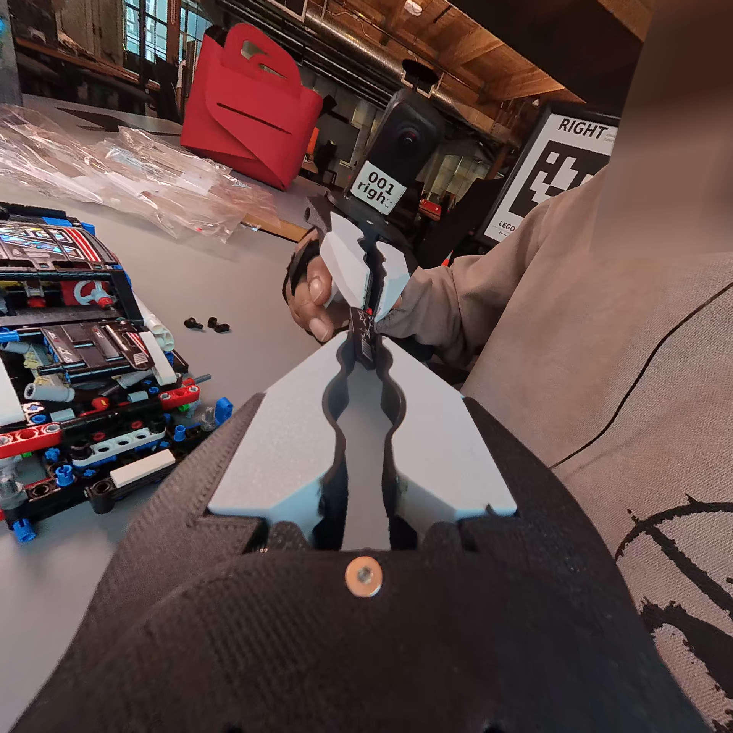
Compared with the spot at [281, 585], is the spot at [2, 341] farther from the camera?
yes
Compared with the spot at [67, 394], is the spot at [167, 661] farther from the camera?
no
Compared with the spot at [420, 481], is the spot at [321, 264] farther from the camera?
yes
